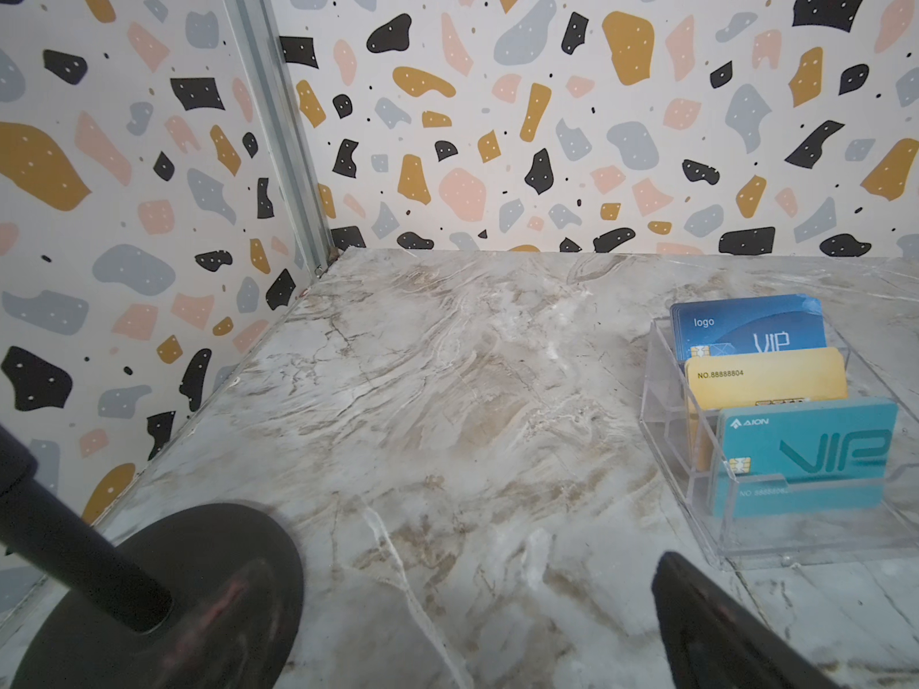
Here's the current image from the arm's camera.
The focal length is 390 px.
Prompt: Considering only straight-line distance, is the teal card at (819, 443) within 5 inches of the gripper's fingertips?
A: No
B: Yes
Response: A

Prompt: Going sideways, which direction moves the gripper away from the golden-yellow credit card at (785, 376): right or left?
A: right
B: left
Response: B

